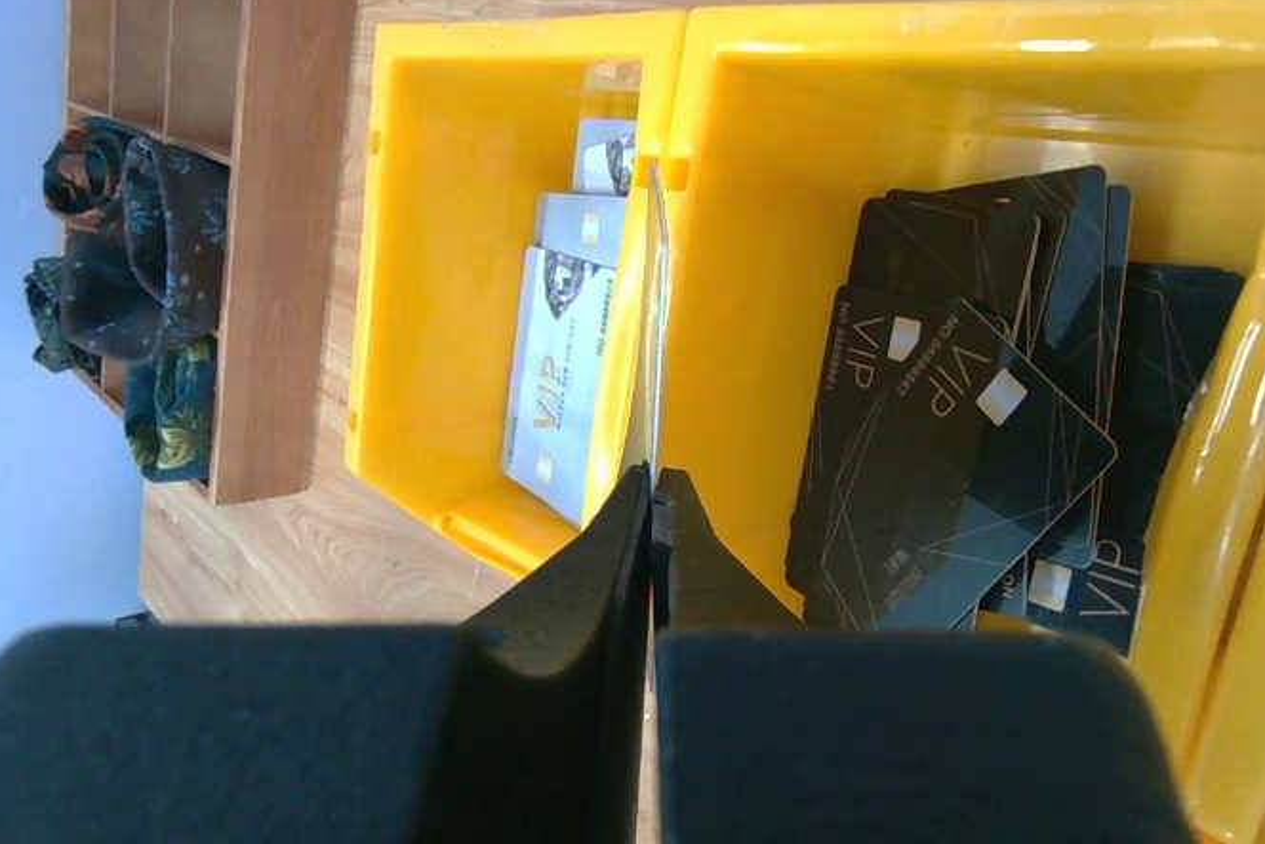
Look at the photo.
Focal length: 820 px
(1) Width of the black card at column 983, row 452 greater than 0.08 m? Reply YES or NO.
Solution: NO
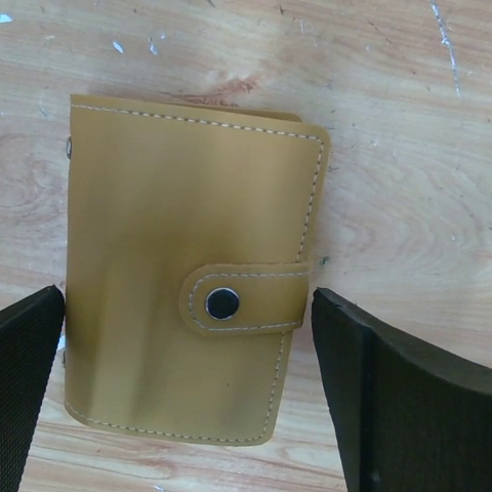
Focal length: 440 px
(2) Width of the card holder greater than 0.1 m? Reply YES or NO.
Solution: NO
